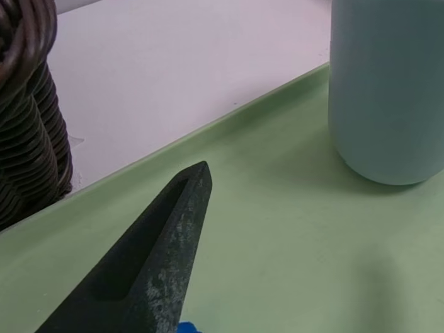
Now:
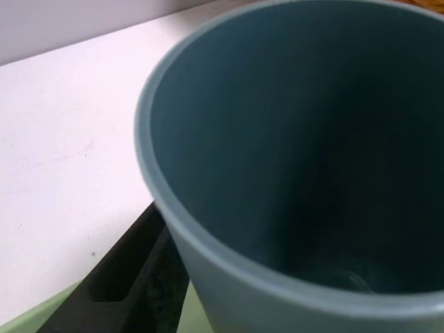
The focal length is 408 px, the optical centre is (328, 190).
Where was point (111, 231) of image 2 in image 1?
[242, 89]
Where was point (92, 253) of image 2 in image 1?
[232, 102]
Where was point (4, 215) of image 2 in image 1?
[167, 80]
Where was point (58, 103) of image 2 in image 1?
[184, 11]
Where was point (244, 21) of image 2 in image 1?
out of view
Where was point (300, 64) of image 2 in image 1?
out of view
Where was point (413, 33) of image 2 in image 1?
out of view
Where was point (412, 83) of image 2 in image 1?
out of view
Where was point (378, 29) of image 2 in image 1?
out of view
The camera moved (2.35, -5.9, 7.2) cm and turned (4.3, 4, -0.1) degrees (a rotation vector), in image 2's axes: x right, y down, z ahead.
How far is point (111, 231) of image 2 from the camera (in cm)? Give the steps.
In image 1: (242, 89)
Lens distortion: small
Without the rotation = (242, 89) rotated by (-4.3, -4, 0.1) degrees = (214, 119)
Disparity in y = 119 - 231 = -112 px
Pixels from centre = 119 - 190 = -71 px
Depth = (focal length · move down - pixels from centre · move ahead) / disparity = (408 · (-5.9) - (-71) · 7.2) / (-112) = (-2407.2 - (-511.2)) / (-112) = -1896 / (-112) = 16.9 cm
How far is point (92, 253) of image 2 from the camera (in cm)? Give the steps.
In image 1: (232, 102)
Lens distortion: small
Without the rotation = (232, 102) rotated by (-4.3, -4, 0.1) degrees = (203, 132)
Disparity in y = 132 - 253 = -121 px
Pixels from centre = 132 - 190 = -58 px
Depth = (focal length · move down - pixels from centre · move ahead) / disparity = (408 · (-5.9) - (-58) · 7.2) / (-121) = (-2407.2 - (-417.6)) / (-121) = -1989.6 / (-121) = 16.4 cm
